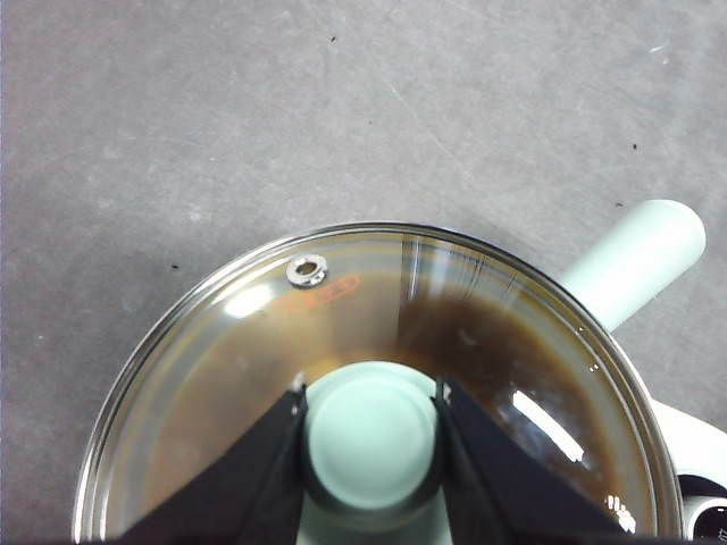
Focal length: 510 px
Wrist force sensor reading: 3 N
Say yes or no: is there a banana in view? No, there isn't.
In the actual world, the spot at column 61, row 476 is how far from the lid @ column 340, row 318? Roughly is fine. Approximately 216 mm.
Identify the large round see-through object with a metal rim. A glass lid
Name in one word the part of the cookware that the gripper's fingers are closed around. Knob
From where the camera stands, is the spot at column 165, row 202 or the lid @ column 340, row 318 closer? It looks like the lid @ column 340, row 318 is nearer.
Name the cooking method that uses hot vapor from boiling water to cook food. Steaming
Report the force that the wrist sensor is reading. 3 N
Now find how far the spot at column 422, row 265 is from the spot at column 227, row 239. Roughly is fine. Roughly 203 mm.
